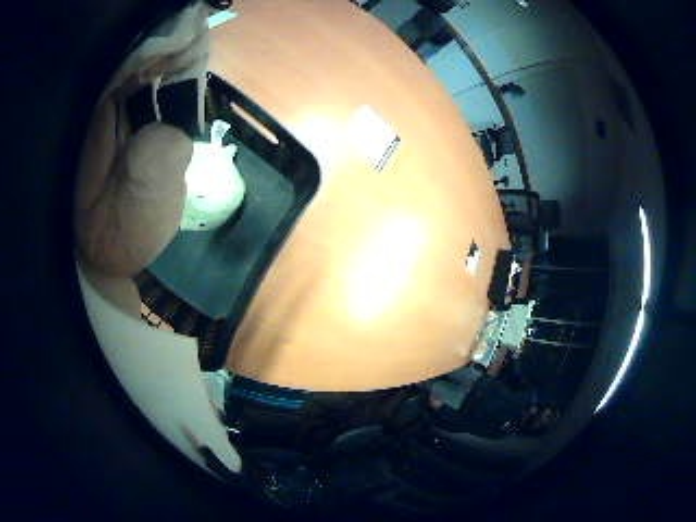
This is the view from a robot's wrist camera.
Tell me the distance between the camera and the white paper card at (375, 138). roughly 16.9 inches
